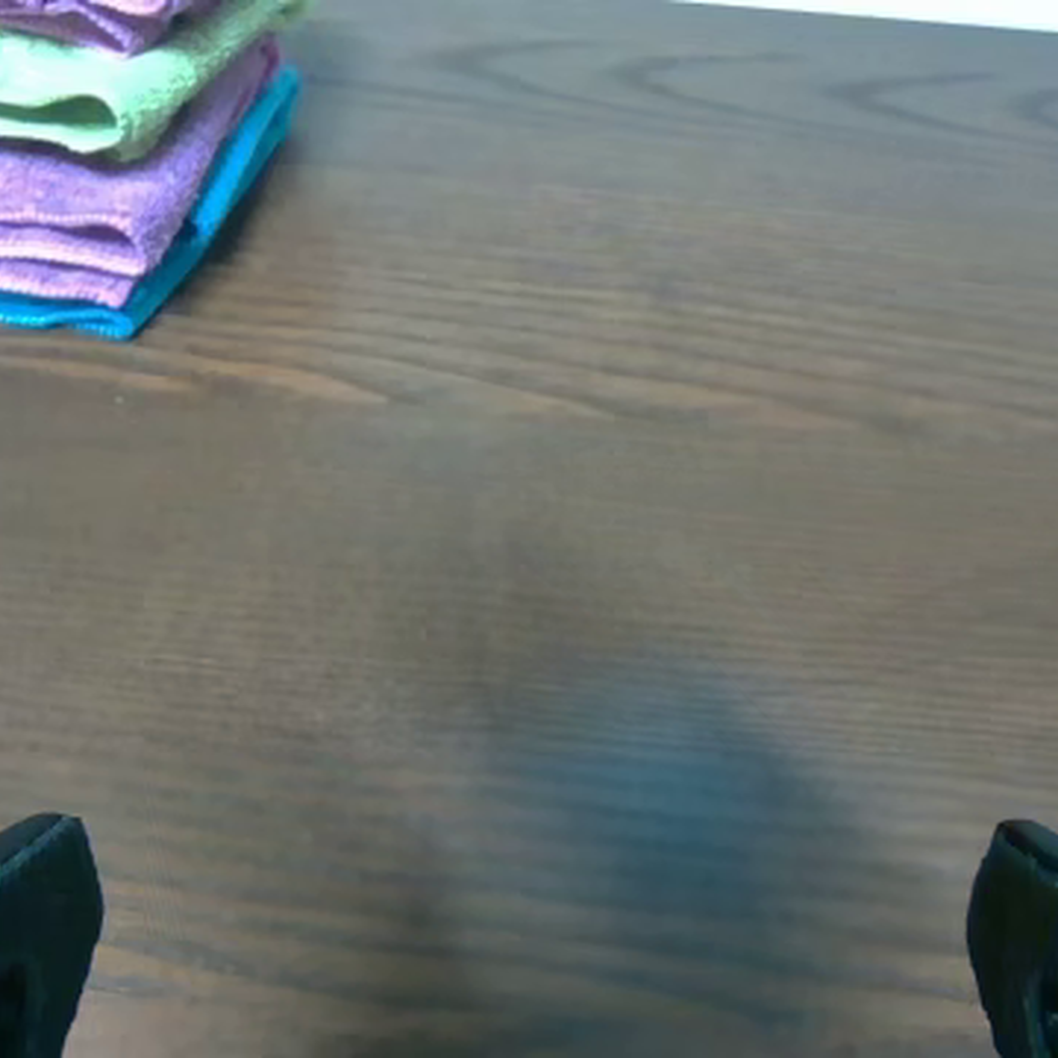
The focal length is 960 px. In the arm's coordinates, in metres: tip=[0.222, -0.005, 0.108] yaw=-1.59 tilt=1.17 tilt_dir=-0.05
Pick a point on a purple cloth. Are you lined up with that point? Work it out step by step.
Purple cloth: at (39, 221)
Spot straight below the gripper: below the picture
Error right in the picture ≈ -0.149 m
Error up in the picture ≈ 0.232 m
Picture right, in the arm's axes = (cos(yaw), sin(yaw)) = (cos(-1.59), sin(-1.59)) = (-0.019, -1.000)
Picture up, in the arm's axes = (-sin(yaw), cos(yaw)) = (1.000, -0.019)
Move = error right · picture right + error up · picture up = -0.149 · (-0.019, -1.000) + 0.232 · (1.000, -0.019) = (0.235, 0.145) m
Target = tip + move = (0.222, -0.005) + (0.235, 0.145) = (0.457, 0.140) m
Distance to move = √(0.235² + 0.145²) = 0.276 m
Lined up (within 0.02 m)? 0.276 ≥ 0.02, so no
